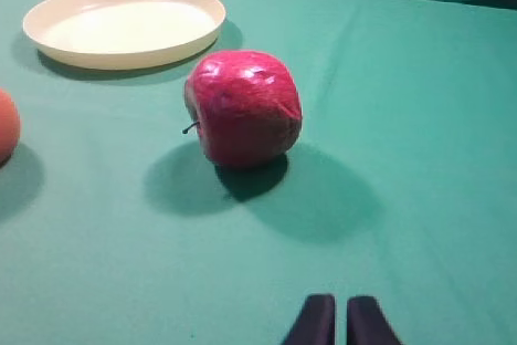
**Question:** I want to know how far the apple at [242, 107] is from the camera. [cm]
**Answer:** 33.7 cm

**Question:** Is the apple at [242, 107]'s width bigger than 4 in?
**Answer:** no

